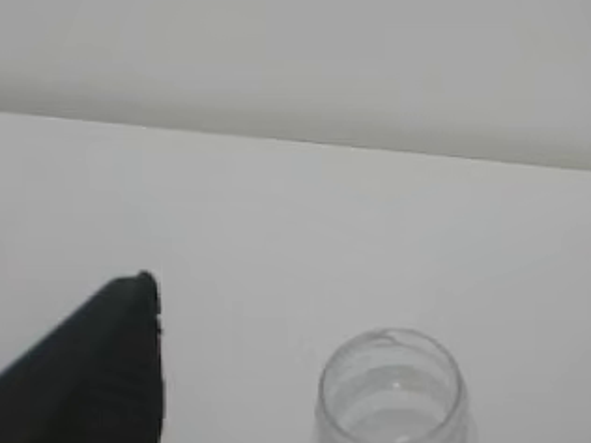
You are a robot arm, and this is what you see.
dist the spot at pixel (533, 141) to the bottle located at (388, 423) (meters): 0.329
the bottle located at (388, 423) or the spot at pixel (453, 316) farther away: spot at pixel (453, 316)
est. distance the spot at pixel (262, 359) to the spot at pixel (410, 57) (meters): 0.167
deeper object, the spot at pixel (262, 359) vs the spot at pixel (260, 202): spot at pixel (260, 202)
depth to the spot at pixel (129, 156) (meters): 0.522
